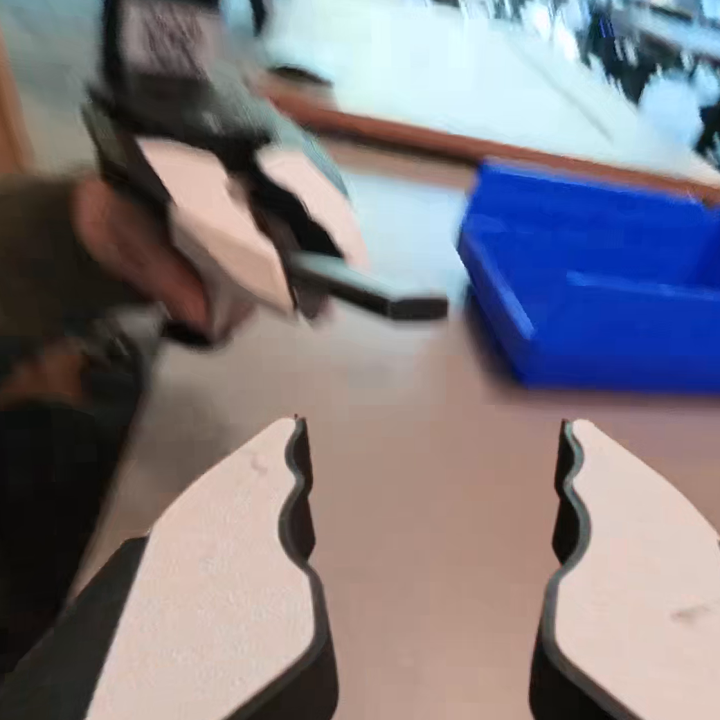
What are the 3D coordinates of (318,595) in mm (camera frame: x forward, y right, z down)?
(77, -6, 34)

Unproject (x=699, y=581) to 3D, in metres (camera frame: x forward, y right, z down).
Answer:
(0.072, 0.050, 0.033)

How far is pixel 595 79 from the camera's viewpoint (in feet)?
4.82

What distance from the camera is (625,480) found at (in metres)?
0.10

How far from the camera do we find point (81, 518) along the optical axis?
1.132ft

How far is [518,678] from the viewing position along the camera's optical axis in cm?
24.2

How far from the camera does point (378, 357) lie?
1.484ft

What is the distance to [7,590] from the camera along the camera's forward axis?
0.988 ft

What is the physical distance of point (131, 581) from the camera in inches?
3.25

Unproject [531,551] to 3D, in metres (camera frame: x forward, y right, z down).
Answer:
(0.307, 0.103, 0.115)

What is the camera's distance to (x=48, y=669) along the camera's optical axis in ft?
0.23

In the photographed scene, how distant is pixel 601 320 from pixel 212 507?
1.203 ft

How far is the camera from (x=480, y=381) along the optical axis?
1.458 ft
